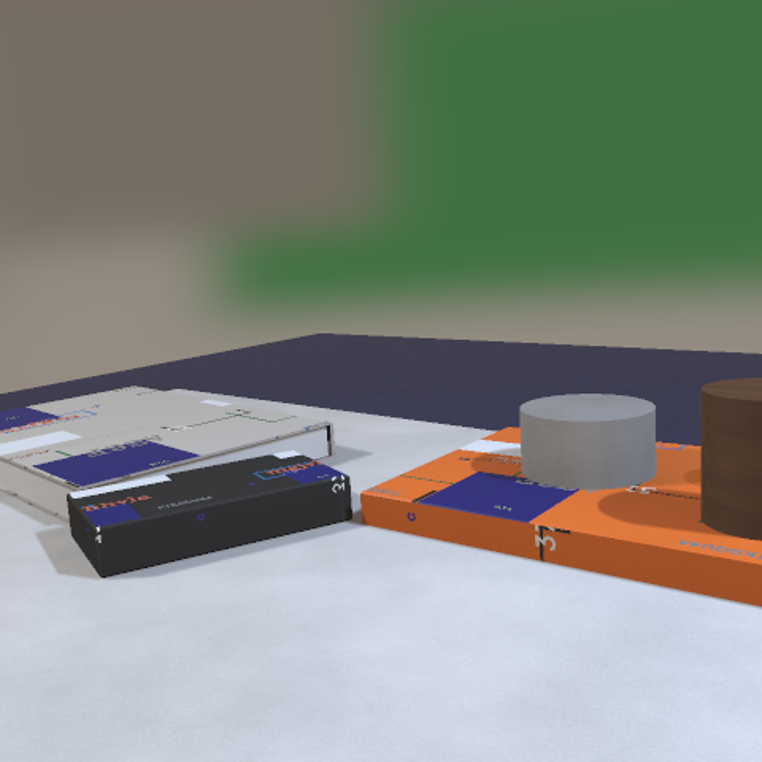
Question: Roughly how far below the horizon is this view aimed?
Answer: 10 degrees

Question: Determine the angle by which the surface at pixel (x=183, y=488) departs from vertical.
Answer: 90 degrees

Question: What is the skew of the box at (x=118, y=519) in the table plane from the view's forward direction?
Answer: 60 degrees

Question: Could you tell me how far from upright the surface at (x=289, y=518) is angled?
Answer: 0 degrees

